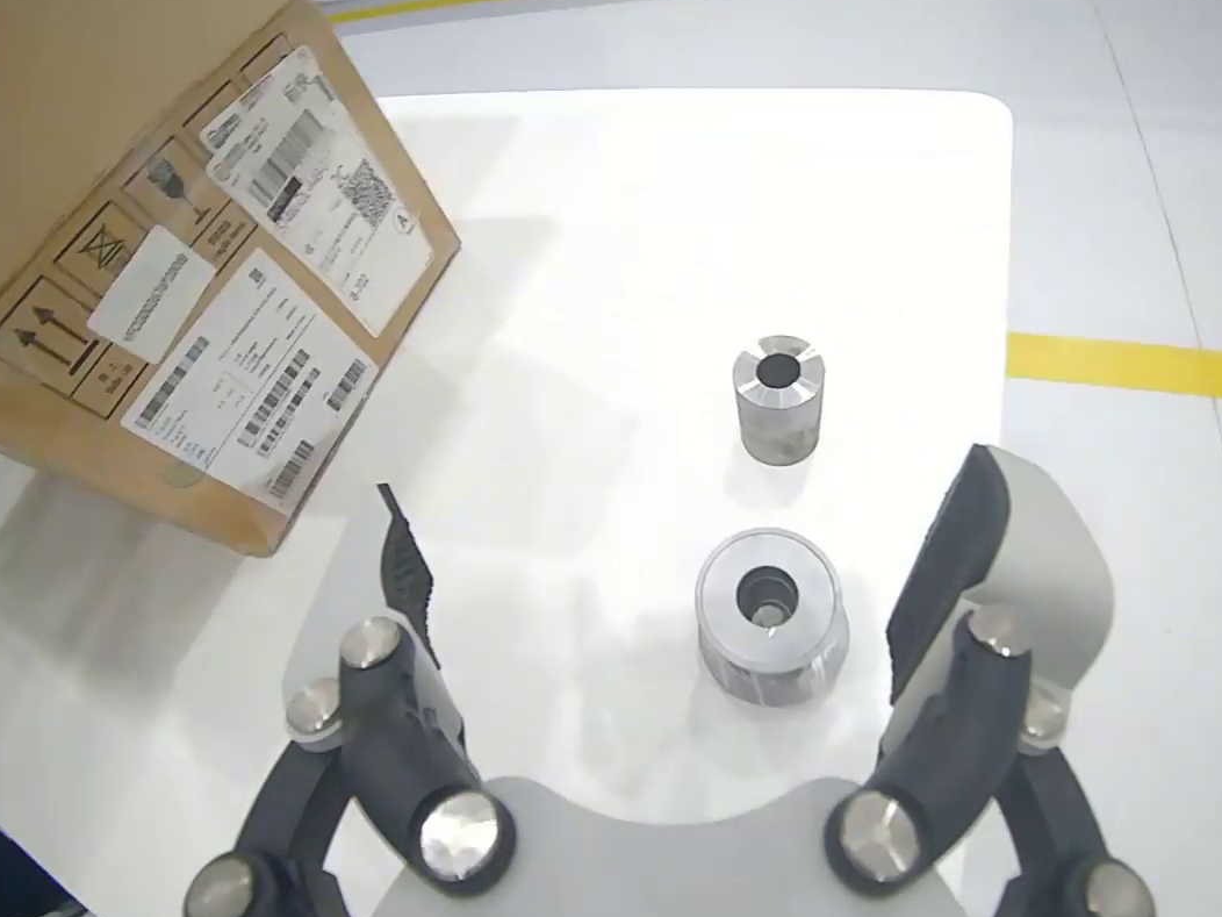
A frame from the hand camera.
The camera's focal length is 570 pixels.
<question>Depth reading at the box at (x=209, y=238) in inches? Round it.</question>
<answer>10 in</answer>
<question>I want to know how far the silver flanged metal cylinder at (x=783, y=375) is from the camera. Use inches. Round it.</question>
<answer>10 in</answer>
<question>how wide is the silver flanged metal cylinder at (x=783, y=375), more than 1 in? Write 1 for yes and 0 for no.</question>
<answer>1</answer>
